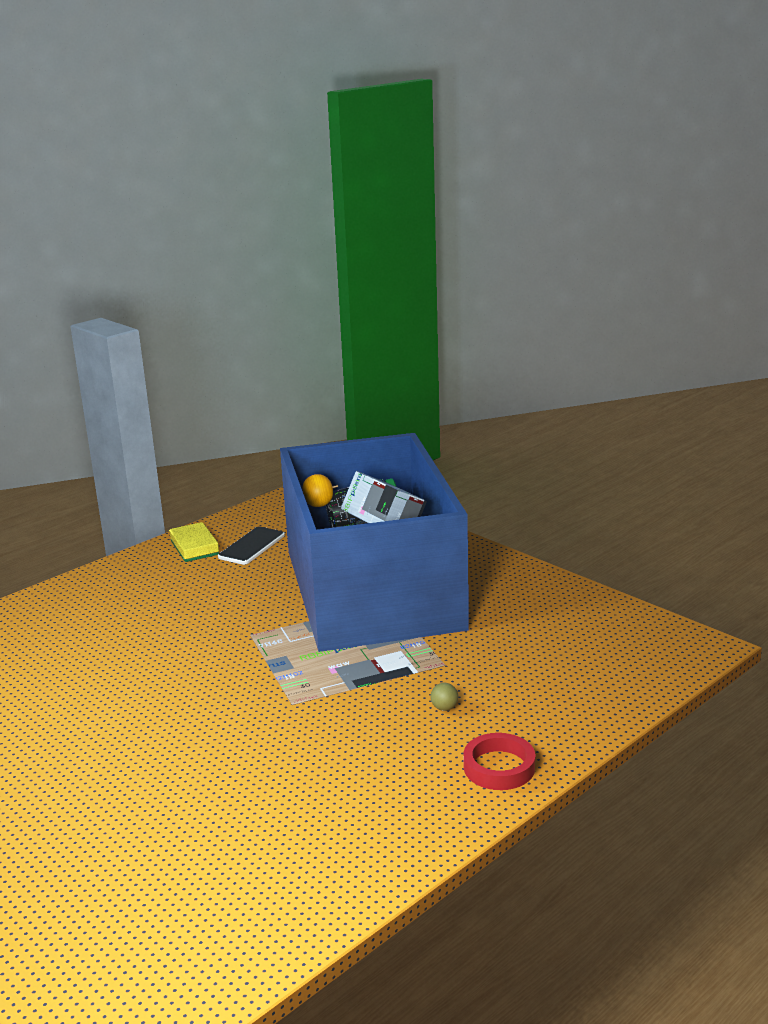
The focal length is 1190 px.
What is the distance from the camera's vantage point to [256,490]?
4445mm

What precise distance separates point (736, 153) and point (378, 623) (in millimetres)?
3611

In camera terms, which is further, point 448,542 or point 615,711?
point 448,542

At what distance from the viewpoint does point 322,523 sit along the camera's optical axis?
7.582 feet

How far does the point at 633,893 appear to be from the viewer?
8.159 feet

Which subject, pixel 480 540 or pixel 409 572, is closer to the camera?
pixel 409 572

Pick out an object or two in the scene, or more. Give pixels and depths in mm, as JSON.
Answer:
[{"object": "ball", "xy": [444, 696], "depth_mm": 1805}, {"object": "box", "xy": [380, 500], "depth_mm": 2049}]

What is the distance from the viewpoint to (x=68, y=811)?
1648 millimetres

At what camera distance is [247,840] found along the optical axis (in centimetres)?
157.9

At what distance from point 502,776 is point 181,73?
3.246 metres

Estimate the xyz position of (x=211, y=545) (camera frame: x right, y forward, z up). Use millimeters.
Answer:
(-336, 2324, -65)

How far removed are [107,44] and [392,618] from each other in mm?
2853

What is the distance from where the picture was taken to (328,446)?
2.248m

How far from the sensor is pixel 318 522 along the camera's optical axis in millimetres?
2308

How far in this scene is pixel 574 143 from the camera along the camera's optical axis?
15.261 ft

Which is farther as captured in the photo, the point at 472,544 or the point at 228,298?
the point at 228,298

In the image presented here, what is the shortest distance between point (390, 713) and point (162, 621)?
50.5 centimetres

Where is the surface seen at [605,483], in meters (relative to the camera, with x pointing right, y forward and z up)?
(0.812, 4.377, 0.104)
